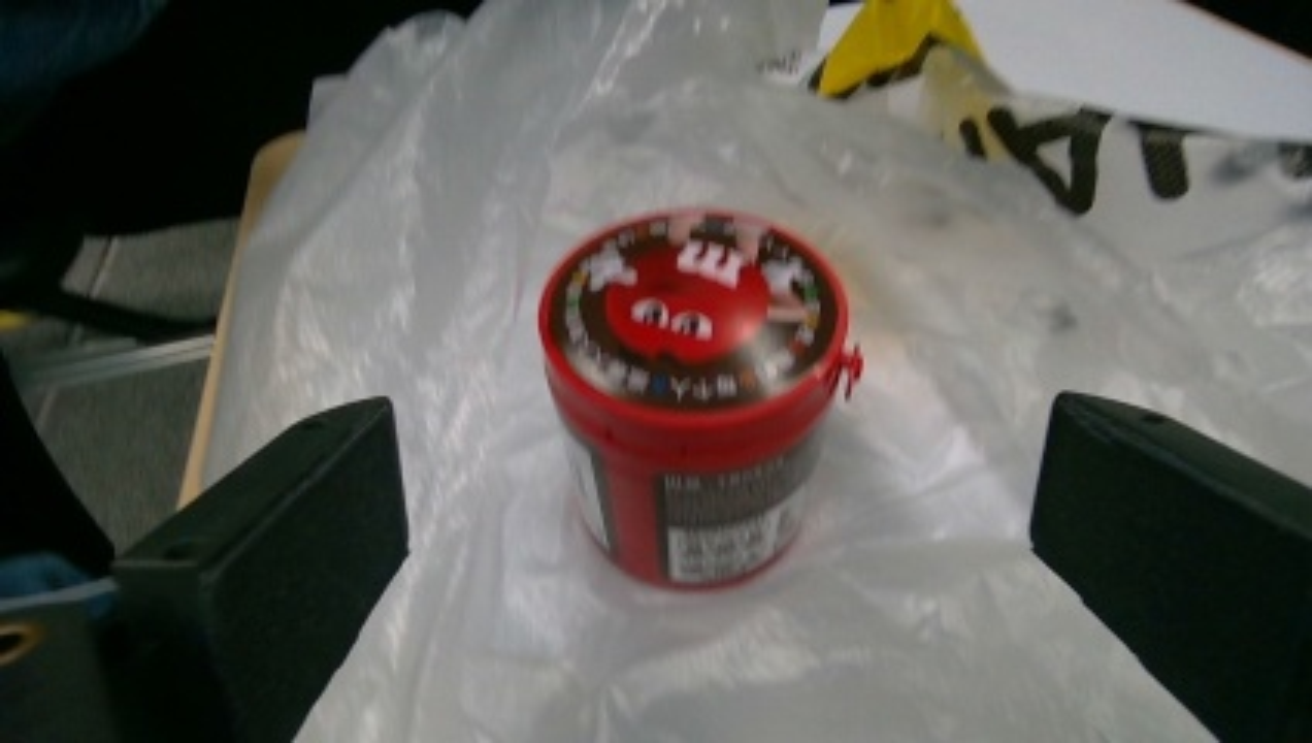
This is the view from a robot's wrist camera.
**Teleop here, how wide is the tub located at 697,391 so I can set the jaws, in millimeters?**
62

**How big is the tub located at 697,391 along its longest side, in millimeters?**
93

